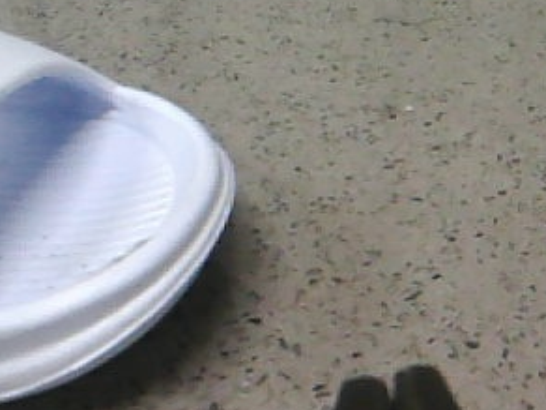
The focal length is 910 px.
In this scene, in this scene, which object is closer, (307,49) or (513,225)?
(513,225)

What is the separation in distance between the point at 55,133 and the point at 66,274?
5.2 centimetres

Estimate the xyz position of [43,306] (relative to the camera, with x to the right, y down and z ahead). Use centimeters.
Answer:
(-3.9, 1.7, 16.6)

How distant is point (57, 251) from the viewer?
7.46 inches

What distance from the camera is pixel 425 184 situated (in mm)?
237

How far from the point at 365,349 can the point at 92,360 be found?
0.181 ft

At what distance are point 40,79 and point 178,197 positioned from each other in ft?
0.15

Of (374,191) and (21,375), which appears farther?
(374,191)

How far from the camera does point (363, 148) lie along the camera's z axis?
252 millimetres

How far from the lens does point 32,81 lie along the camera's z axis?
20.9cm

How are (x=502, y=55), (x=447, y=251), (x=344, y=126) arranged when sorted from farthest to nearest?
(x=502, y=55), (x=344, y=126), (x=447, y=251)

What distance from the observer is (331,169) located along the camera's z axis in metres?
0.24

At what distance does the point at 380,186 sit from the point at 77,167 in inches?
2.94

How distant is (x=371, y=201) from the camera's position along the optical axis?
231 mm

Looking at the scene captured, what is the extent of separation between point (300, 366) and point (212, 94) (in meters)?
0.12

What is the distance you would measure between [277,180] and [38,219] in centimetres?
6.6

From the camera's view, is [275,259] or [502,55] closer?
[275,259]

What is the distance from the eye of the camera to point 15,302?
0.554 ft

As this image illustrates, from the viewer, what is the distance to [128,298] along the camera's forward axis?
0.17m

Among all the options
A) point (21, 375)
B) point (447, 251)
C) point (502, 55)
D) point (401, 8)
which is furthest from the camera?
point (401, 8)

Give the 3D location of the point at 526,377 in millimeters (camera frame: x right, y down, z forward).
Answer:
(51, 35, 181)

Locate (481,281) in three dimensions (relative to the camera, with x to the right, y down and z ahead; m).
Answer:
(0.047, 0.018, 0.205)

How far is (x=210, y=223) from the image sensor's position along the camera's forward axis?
18.4 cm
